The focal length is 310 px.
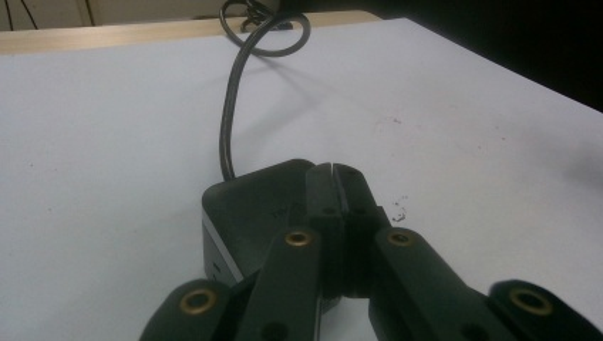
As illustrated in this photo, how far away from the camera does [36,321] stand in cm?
13.5

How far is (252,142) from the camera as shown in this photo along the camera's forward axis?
247 mm

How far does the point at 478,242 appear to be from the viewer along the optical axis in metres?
0.221

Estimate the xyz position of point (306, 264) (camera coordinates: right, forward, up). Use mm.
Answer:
(1, 63, -19)

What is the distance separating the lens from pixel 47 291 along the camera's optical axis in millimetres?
144

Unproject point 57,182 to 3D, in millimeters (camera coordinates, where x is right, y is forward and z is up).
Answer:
(-148, 186, -7)

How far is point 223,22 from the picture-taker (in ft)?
1.250

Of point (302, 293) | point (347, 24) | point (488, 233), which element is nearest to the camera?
point (302, 293)

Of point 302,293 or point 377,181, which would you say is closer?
point 302,293

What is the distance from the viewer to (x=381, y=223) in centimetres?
8.0

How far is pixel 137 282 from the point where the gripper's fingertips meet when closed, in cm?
11.2

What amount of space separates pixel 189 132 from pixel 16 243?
122 mm

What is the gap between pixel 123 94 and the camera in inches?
10.11

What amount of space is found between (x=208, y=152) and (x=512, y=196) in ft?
0.847

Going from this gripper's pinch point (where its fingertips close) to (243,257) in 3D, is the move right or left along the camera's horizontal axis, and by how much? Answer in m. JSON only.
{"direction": "left", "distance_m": 0.030}

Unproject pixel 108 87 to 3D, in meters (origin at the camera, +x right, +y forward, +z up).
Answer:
(-0.163, 0.259, 0.071)

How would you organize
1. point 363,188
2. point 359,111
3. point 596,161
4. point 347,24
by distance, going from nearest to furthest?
point 363,188 → point 359,111 → point 596,161 → point 347,24

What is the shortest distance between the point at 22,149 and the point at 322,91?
25.1 centimetres

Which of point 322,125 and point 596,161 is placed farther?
point 596,161

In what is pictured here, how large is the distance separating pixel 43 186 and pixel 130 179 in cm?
4.6

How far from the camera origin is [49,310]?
5.45 inches

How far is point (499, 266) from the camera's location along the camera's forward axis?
0.684 feet

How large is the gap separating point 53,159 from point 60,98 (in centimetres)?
6.9

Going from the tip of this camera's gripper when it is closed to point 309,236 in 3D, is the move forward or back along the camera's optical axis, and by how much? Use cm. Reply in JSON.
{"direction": "back", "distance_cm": 4.1}

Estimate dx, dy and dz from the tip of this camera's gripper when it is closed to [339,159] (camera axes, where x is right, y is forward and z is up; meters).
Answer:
(0.021, 0.141, 0.017)

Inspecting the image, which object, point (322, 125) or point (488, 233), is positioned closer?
point (488, 233)

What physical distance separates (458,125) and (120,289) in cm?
33.8
